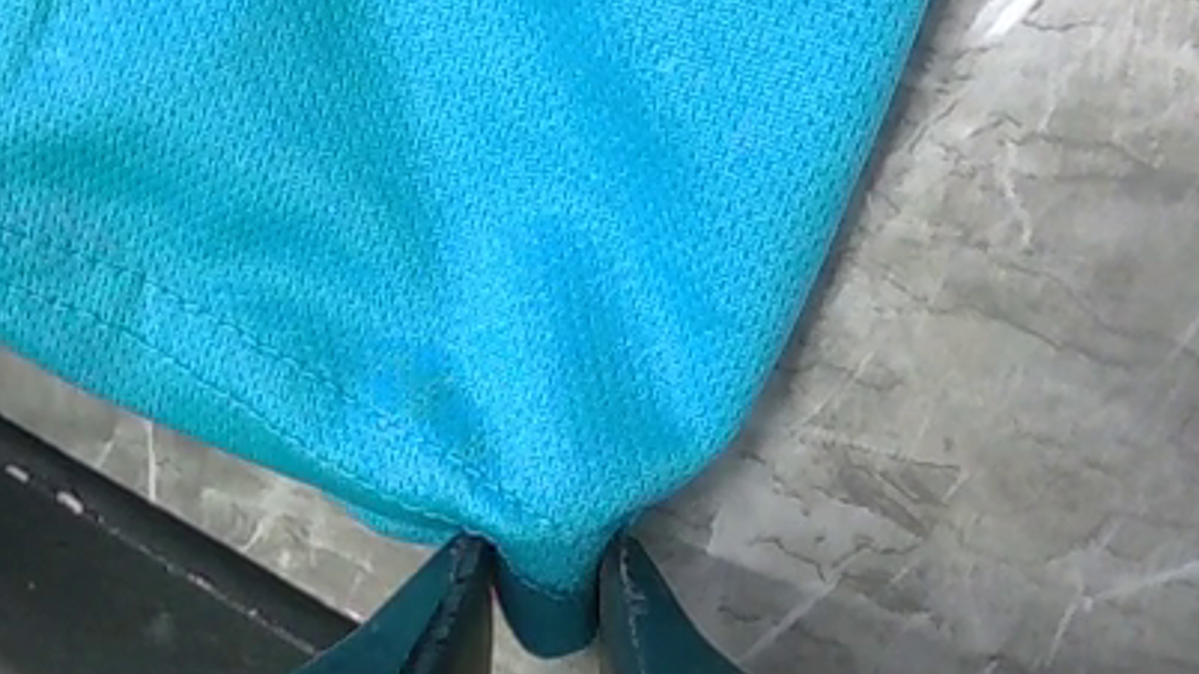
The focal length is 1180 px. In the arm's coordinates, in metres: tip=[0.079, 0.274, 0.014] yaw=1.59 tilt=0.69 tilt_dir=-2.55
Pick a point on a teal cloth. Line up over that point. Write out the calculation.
Teal cloth: at (386, 93)
Spot straight below the gripper: (543, 569)
Error right in the image: about -0.020 m
Error up in the image: about 0.058 m
Image right, in the arm's axes = (cos(yaw), sin(yaw)) = (cos(1.59), sin(1.59)) = (-0.019, 1.000)
Image up, in the arm's axes = (-sin(yaw), cos(yaw)) = (-1.000, -0.019)
Move = error right * image right + error up * image up = -0.020 * (-0.019, 1.000) + 0.058 * (-1.000, -0.019) = (-0.058, -0.021) m
New position = tip + move = (0.079, 0.274) + (-0.058, -0.021) = (0.021, 0.253) m
Length of the move = sqrt((-0.058)^2 + (-0.021)^2) = 0.062 m
Lined up to begin with (within 0.02 m)? 0.062 >= 0.02, so no
